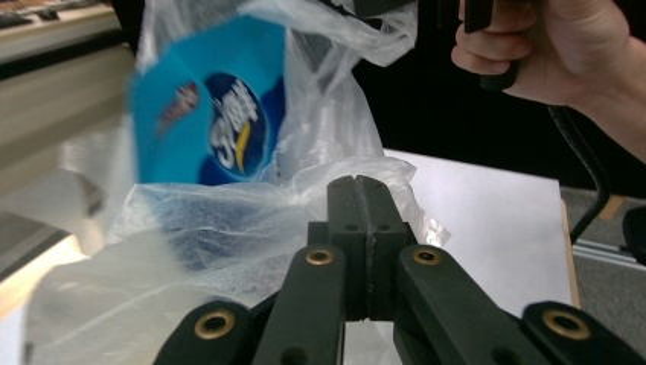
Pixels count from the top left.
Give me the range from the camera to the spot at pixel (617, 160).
41.1 inches

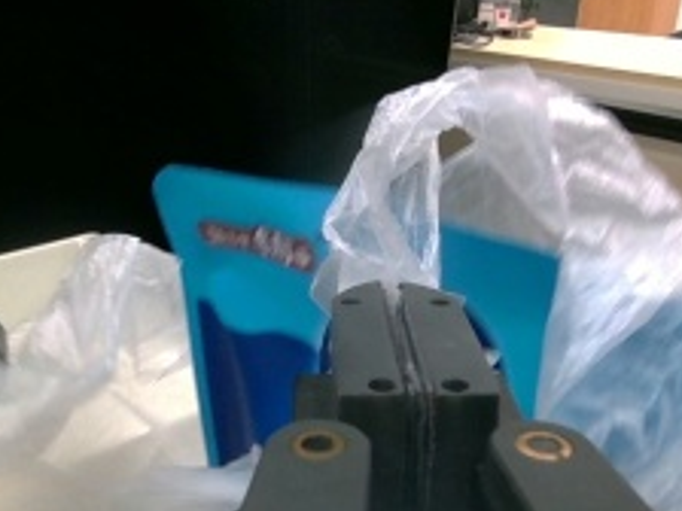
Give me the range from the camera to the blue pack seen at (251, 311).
8.7 inches

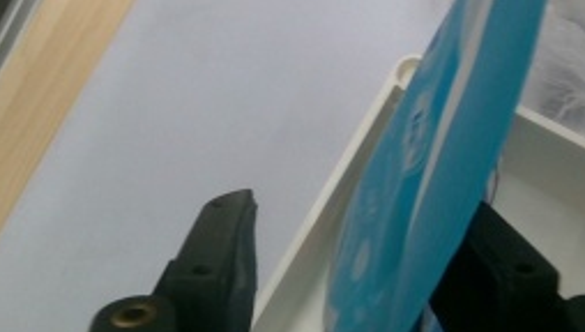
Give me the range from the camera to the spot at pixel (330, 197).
9.2 inches

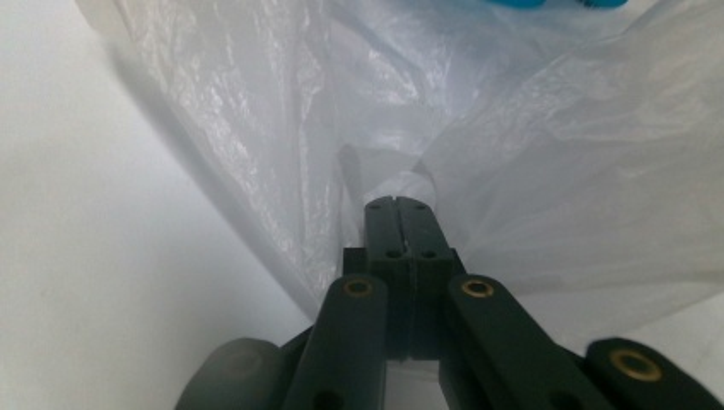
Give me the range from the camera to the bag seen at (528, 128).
6.5 inches

